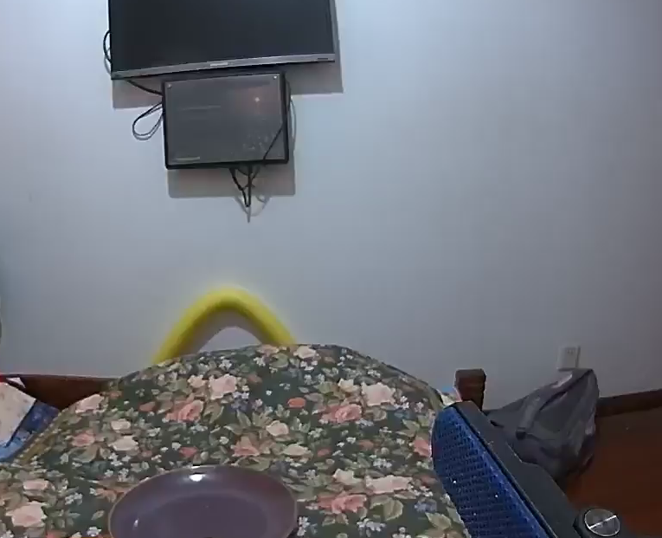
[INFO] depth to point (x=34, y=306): 1732 mm
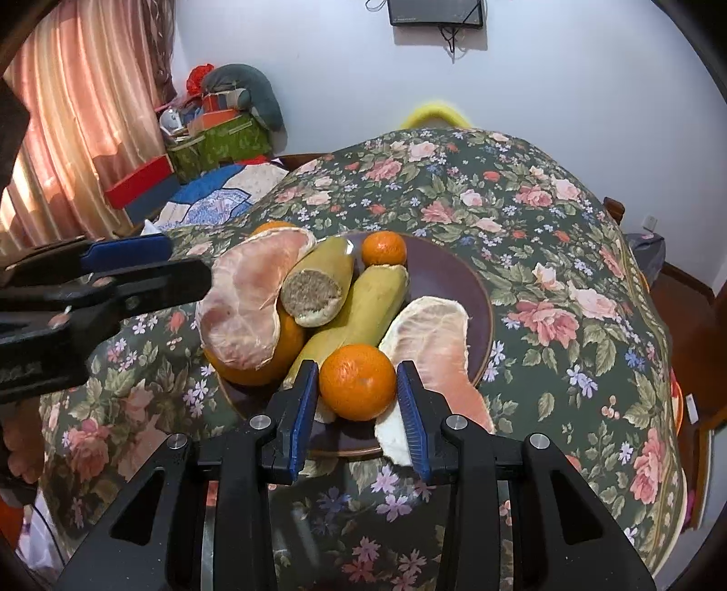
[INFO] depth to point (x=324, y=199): 414 mm
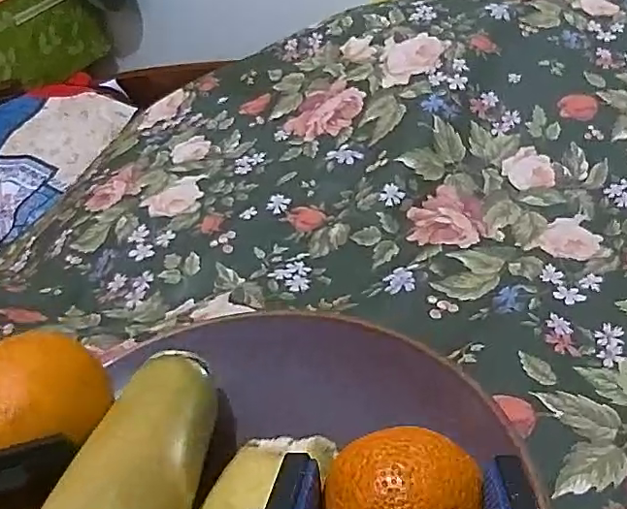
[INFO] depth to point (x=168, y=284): 338 mm
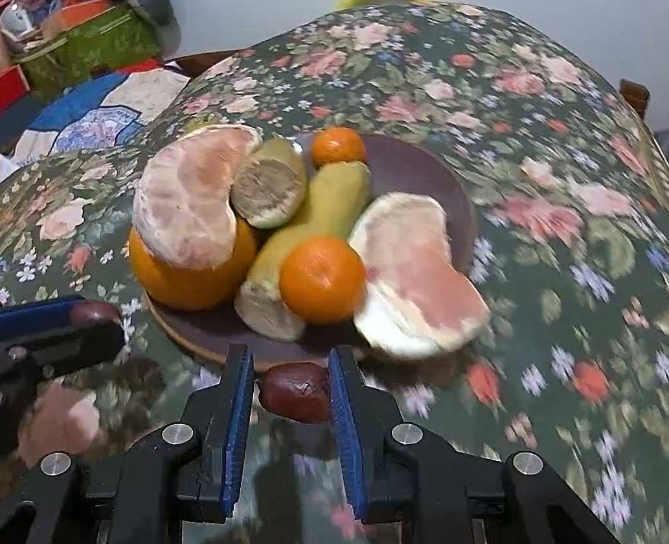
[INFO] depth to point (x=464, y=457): 74 mm
